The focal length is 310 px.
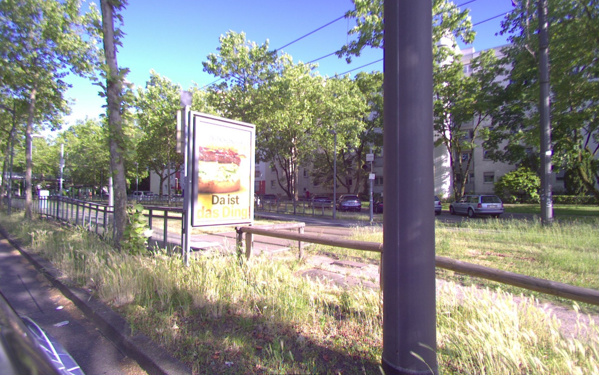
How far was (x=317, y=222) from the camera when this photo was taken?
15.4 meters

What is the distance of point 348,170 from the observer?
151ft

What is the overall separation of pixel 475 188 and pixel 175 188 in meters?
65.2

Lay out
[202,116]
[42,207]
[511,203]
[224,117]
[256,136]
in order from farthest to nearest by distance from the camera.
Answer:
[511,203]
[42,207]
[256,136]
[224,117]
[202,116]

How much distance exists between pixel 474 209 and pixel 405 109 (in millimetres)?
20566

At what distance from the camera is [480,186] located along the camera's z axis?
38.3m

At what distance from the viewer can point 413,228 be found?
439 inches

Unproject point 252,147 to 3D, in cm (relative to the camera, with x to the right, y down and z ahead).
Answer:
(-85, -76, 630)

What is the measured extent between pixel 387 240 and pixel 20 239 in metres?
10.6

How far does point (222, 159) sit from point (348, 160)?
42043 mm

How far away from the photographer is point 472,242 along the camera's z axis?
865cm

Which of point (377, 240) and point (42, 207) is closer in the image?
point (377, 240)

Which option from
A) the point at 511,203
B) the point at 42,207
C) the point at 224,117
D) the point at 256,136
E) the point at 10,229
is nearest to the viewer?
the point at 224,117

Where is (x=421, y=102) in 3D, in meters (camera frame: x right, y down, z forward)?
(0.79, -0.51, 1.95)

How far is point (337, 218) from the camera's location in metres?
16.6

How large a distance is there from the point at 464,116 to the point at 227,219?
94.2 ft

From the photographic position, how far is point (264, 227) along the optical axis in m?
5.19

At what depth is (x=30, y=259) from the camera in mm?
6513

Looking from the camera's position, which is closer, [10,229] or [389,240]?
[389,240]

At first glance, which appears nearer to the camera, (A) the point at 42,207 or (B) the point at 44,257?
(B) the point at 44,257

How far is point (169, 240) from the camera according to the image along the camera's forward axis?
9006 mm

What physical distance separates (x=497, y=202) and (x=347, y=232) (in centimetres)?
1288

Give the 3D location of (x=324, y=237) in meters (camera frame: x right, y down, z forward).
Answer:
(0.93, 1.56, 9.71)
